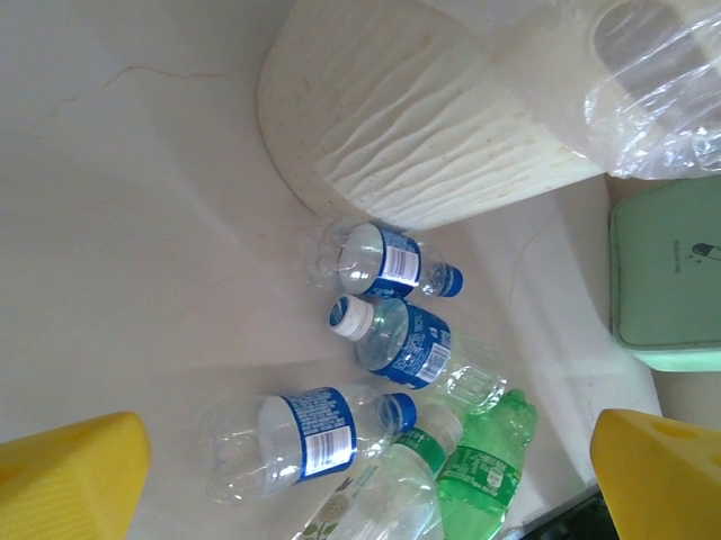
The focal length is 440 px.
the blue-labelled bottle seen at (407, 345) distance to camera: 32.3 centimetres
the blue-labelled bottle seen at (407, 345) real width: 5.9 centimetres
